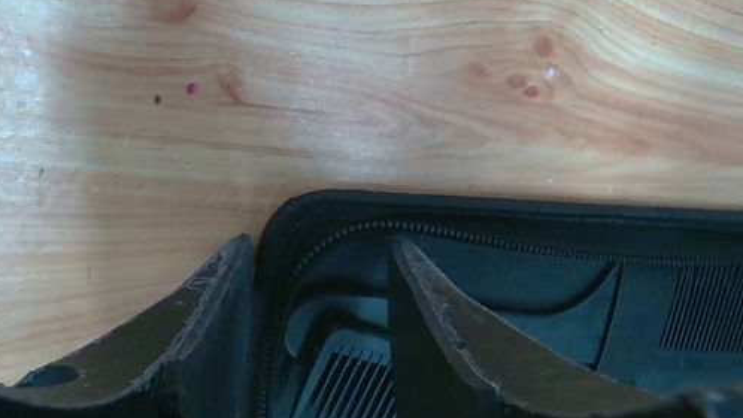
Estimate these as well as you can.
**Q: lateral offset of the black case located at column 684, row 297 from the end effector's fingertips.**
right by 4.2 inches

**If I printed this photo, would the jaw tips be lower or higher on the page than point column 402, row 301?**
higher

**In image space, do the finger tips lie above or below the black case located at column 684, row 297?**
above

